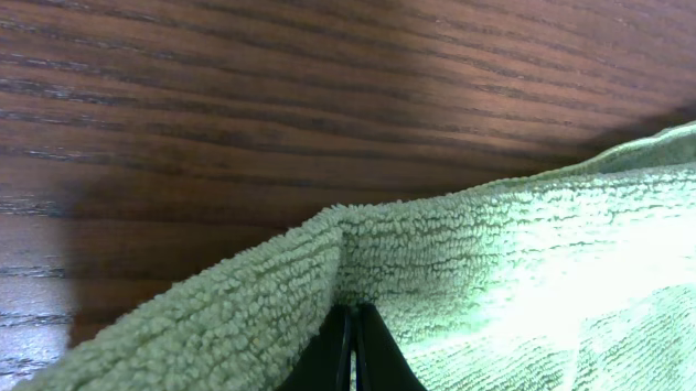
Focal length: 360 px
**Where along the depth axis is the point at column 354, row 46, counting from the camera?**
3.7 inches

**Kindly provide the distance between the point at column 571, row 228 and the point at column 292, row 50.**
3.9 inches

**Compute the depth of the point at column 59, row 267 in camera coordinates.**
2.9 inches

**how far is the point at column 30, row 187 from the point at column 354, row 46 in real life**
3.1 inches

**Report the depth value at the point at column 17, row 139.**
2.7 inches

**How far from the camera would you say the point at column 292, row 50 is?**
3.5 inches

